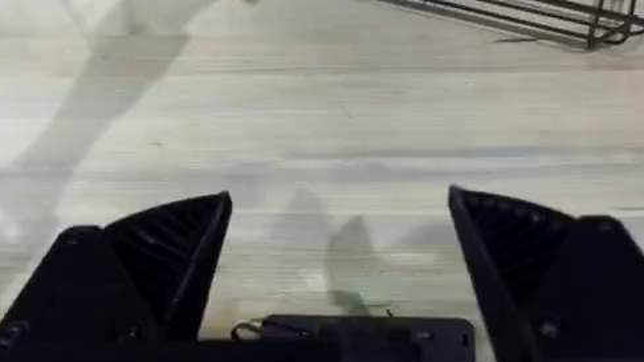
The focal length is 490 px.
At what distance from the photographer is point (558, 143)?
468 millimetres

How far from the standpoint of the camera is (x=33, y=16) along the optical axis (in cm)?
53.8

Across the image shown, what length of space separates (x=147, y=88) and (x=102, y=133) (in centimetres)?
6.7

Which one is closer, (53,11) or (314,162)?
(314,162)

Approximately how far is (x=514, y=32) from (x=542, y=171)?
145mm

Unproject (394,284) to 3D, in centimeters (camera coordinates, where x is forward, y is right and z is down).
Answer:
(46.9, 6.9, 9.9)

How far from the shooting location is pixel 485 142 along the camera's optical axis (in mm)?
475

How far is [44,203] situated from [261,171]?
9.08 inches

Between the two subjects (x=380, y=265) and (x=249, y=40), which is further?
(x=249, y=40)

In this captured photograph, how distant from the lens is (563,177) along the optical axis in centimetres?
46.4

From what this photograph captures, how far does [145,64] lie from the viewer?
519mm

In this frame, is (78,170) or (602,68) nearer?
(602,68)

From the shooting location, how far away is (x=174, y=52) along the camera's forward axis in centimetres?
51.7

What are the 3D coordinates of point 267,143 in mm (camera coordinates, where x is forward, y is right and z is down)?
(496, -56, -38)

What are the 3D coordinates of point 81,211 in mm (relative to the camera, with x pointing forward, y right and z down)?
(508, -248, 31)

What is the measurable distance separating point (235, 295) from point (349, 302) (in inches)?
4.41

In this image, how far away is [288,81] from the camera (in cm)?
50.1

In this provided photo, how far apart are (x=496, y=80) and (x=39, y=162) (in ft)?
1.58

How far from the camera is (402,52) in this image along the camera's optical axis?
493 mm

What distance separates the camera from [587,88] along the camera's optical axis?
47.1 centimetres

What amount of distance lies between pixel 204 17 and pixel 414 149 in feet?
0.87
